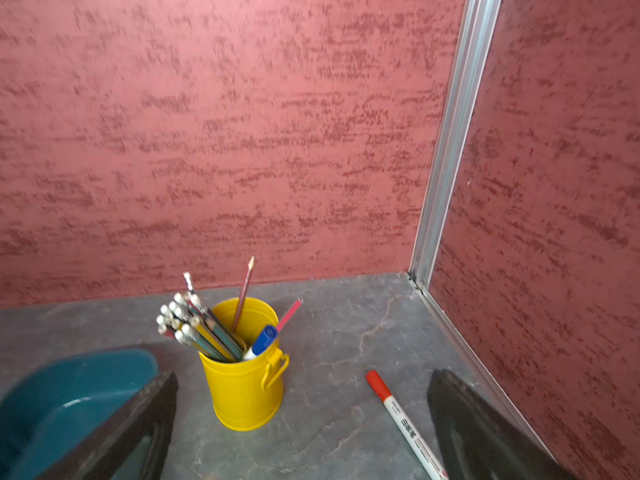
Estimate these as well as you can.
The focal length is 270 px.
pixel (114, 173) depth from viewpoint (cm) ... 41.1
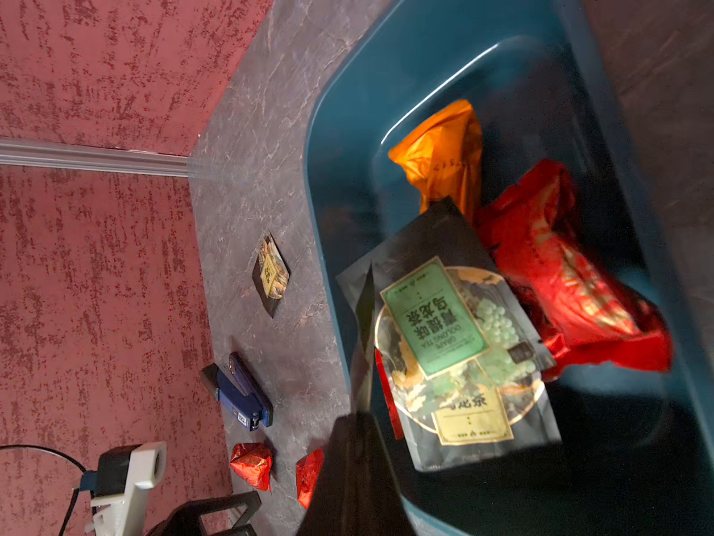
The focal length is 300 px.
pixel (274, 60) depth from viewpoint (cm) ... 35.2
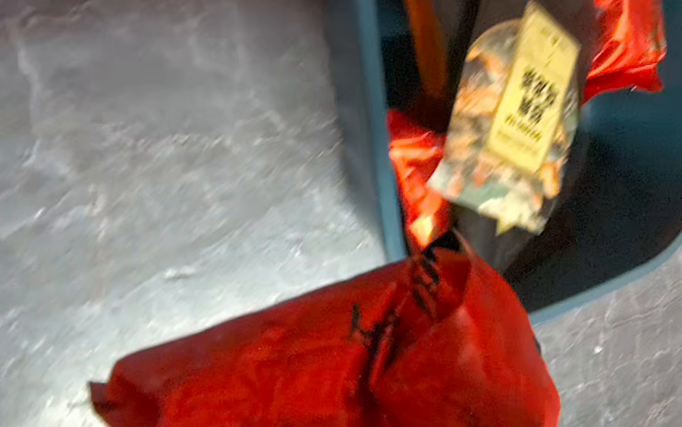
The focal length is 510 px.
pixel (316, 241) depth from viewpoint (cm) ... 22.6
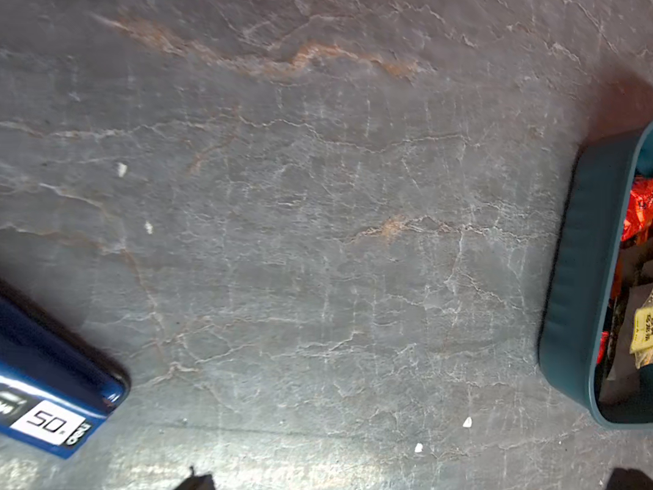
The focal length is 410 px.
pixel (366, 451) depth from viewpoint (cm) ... 29.2
